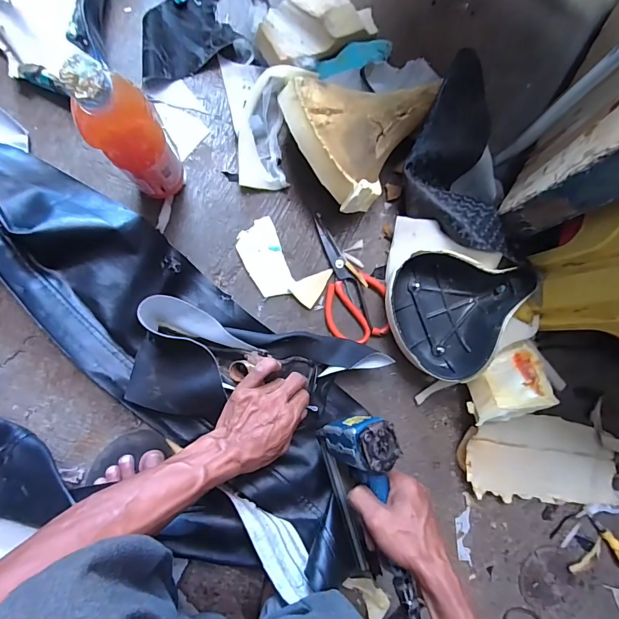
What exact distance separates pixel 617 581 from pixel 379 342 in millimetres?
558

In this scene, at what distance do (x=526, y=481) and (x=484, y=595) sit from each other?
19.0 cm

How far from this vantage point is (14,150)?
0.512 meters

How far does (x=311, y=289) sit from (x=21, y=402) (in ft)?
1.390

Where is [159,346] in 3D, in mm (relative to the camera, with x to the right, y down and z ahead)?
(-196, 50, 501)

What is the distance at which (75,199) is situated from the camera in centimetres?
53.0

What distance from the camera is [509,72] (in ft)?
2.011

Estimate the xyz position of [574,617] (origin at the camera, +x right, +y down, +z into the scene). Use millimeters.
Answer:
(422, 491, 586)

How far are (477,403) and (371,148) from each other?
37.5 cm

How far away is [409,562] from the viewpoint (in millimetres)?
358

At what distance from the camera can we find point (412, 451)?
22.50 inches

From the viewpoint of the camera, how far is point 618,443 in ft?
1.952

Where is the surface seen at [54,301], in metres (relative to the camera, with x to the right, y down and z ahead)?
(-0.332, -0.009, 0.502)

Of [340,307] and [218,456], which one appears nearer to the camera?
[218,456]

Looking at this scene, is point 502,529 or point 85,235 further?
point 502,529

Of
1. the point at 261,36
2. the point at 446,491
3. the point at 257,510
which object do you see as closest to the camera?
the point at 257,510

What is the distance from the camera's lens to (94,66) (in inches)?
12.24

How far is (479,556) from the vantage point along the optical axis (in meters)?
0.577

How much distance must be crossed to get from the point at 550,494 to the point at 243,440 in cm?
50.2

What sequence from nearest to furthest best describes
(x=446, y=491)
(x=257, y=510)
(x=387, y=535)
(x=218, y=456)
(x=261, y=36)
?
(x=387, y=535) < (x=218, y=456) < (x=257, y=510) < (x=261, y=36) < (x=446, y=491)

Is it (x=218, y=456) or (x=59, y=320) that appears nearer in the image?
(x=218, y=456)

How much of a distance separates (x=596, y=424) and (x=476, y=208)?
0.396 meters

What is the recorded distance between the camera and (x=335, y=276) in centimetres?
56.4
